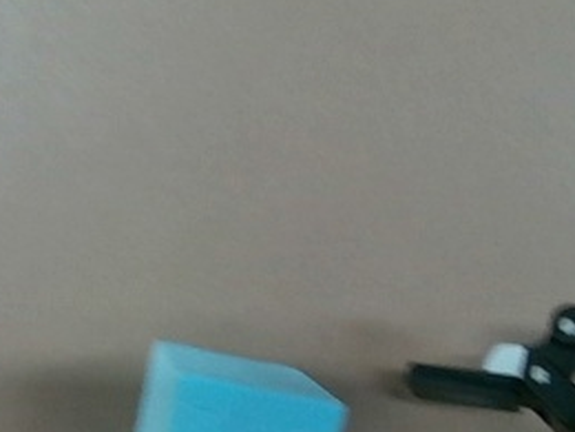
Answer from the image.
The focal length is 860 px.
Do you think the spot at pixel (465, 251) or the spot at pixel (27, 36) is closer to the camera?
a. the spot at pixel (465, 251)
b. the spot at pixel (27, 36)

b. the spot at pixel (27, 36)

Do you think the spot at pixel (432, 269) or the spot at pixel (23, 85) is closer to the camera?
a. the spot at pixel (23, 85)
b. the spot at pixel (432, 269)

a. the spot at pixel (23, 85)

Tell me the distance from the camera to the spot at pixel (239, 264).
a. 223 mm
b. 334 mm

b. 334 mm

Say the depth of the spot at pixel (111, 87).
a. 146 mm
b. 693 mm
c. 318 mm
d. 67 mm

c. 318 mm

